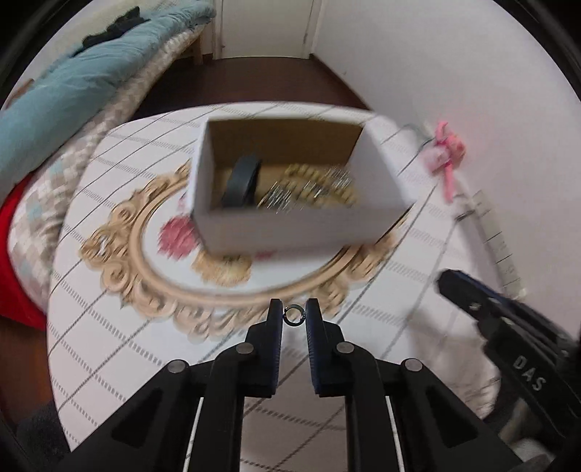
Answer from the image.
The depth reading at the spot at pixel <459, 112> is 54 cm.
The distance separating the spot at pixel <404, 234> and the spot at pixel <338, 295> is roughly 12 cm.
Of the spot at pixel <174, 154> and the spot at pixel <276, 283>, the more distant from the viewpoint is the spot at pixel <174, 154>.
